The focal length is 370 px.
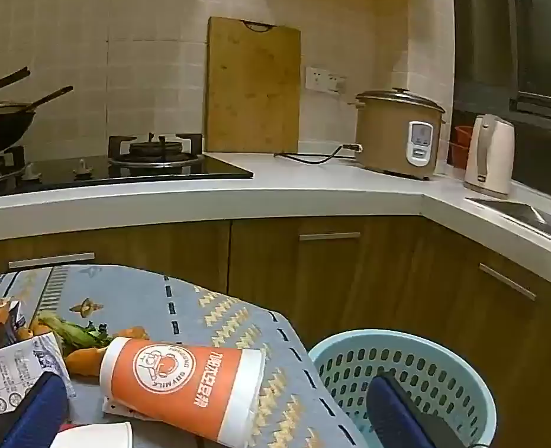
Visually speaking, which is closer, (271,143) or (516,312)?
(516,312)

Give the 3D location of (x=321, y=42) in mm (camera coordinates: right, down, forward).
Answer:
(183, -652, 1189)

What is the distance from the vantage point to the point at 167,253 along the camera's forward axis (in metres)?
0.574

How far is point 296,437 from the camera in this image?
246 mm

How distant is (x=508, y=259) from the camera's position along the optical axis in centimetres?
58.4

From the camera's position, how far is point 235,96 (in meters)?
1.095

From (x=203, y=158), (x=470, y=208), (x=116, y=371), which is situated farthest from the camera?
(x=203, y=158)

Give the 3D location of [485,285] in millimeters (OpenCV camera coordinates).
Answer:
(423, 104, 636)

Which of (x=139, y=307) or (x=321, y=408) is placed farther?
(x=139, y=307)

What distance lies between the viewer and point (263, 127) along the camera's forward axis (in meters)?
1.159

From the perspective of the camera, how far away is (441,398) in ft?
1.525

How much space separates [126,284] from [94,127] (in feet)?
2.341

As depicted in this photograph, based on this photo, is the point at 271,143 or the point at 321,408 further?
the point at 271,143

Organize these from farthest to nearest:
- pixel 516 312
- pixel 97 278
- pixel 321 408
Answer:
pixel 516 312 → pixel 97 278 → pixel 321 408

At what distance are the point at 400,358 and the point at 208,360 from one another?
1.254ft

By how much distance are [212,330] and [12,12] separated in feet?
3.513

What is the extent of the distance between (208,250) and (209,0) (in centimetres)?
85.2

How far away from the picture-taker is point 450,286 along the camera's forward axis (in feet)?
2.364

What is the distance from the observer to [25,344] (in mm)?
214

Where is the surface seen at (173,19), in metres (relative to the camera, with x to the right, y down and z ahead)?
(-0.281, -0.637, 0.959)

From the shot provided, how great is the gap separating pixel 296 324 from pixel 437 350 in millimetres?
330

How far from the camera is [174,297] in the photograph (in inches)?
16.62

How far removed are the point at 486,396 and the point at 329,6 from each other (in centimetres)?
127.8
